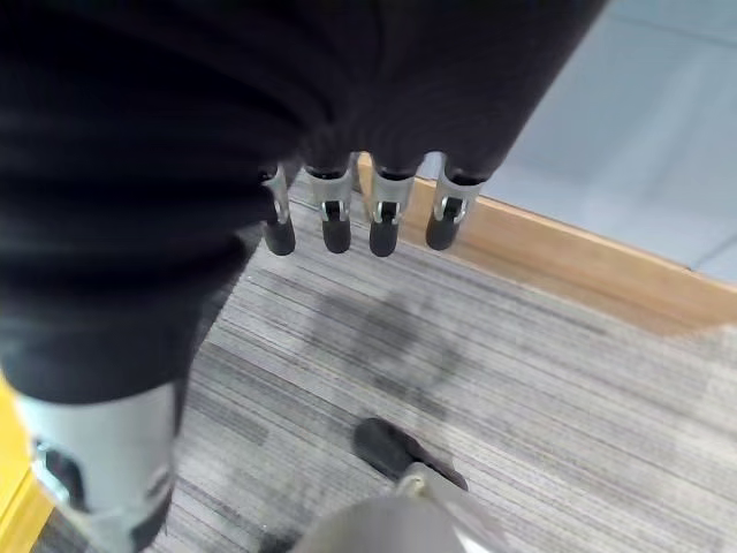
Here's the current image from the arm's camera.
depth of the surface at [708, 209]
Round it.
The depth is 11 in.

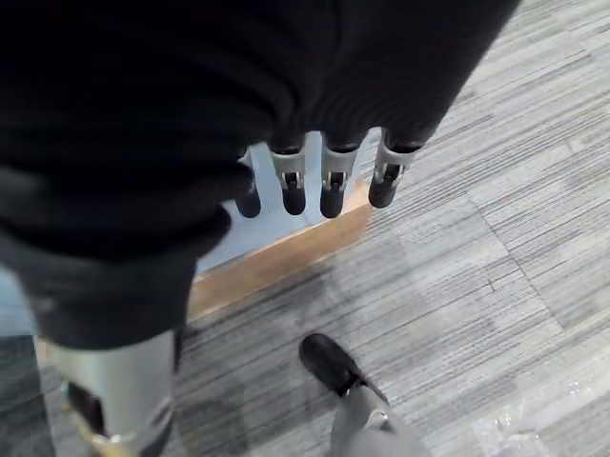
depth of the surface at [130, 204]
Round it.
The depth is 3 in.

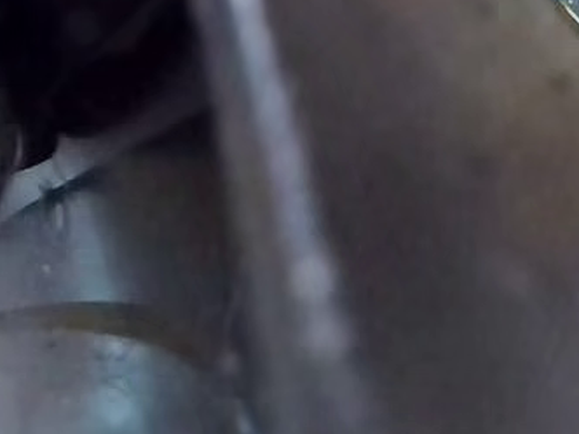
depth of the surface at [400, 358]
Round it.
The depth is 3 in.

